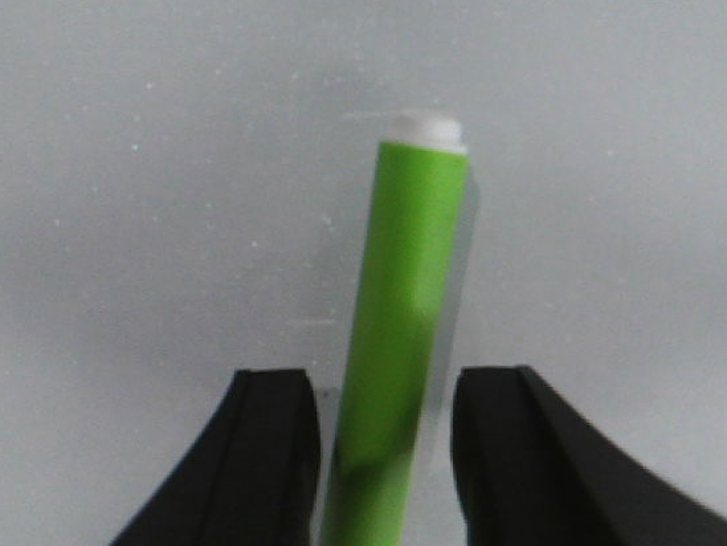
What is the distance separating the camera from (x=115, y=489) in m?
0.138

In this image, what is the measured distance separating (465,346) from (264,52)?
0.066 m

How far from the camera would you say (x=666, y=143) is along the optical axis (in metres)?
0.114

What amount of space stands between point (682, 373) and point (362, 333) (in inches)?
2.42

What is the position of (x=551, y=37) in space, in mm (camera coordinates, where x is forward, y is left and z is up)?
(113, -33, 41)

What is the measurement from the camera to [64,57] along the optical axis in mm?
122

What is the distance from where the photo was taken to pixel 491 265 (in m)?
0.121

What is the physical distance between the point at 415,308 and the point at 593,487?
0.038 meters

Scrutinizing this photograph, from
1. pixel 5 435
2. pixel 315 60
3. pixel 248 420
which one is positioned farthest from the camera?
pixel 5 435

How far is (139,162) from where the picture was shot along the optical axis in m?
0.124

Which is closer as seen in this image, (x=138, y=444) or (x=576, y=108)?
(x=576, y=108)

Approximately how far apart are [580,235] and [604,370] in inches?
1.02

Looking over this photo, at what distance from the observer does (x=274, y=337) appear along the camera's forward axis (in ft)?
0.420

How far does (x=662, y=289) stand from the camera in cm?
11.9

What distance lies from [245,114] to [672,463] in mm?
103

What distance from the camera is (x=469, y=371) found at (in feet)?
0.358

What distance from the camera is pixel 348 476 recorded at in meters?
0.113

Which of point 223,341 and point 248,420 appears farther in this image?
point 223,341

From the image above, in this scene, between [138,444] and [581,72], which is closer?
[581,72]

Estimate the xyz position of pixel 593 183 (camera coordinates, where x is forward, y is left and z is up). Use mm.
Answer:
(117, -41, 16)

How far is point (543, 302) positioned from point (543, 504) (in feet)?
0.157

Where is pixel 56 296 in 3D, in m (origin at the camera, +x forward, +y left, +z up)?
(0.131, 0.061, -0.004)

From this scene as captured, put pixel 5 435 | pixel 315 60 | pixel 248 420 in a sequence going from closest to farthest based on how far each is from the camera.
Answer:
pixel 248 420 < pixel 315 60 < pixel 5 435
